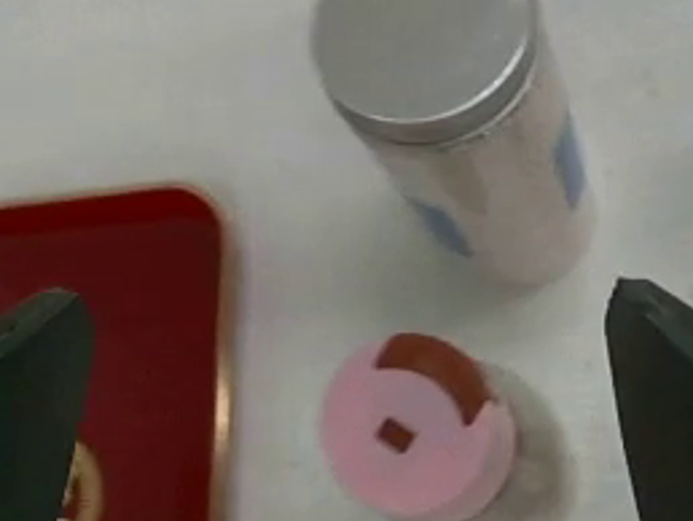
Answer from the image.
Estimate the distance that separates the small pink-capped cylindrical bottle at (423, 433) and point (441, 55).
[A] 173 mm [B] 316 mm [C] 95 mm [D] 576 mm
C
For this image, determine the depth of point (441, 55).
[A] 487 mm [B] 246 mm [C] 125 mm
B
Work out how far the small pink-capped cylindrical bottle at (423, 433) is from the camera's viewpoint.
[A] 124 mm [B] 587 mm [C] 270 mm
C
Tell me the distance from the viewpoint to point (186, 275).
[A] 427 mm [B] 868 mm [C] 210 mm
A
